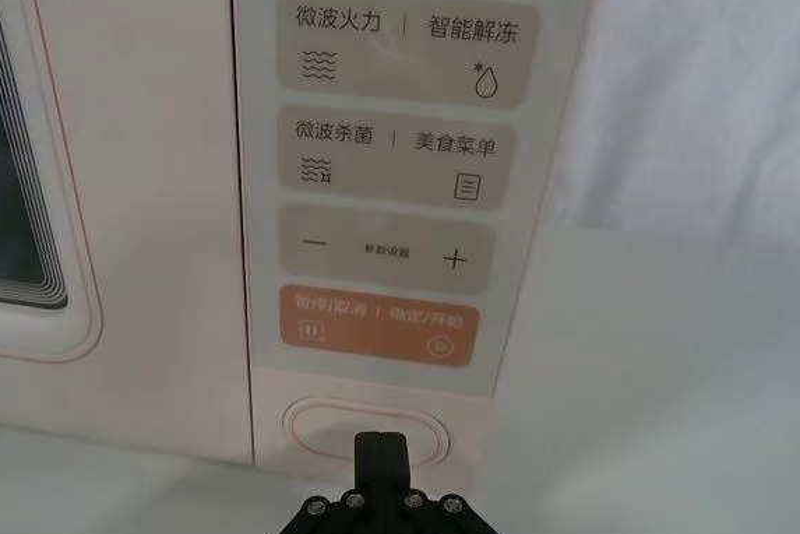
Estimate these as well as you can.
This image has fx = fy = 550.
Operator: Looking at this photo, is the orange key or the button farther from where the picture was taken?
Robot: button
Operator: Report the longest visible dimension of the orange key. In cm, please. Leave out the unit.
Robot: 5.9
Operator: How far off is the button @ (331, 427) from the orange key @ (379, 325), in cm? Leave out the unit.
Robot: 4.8
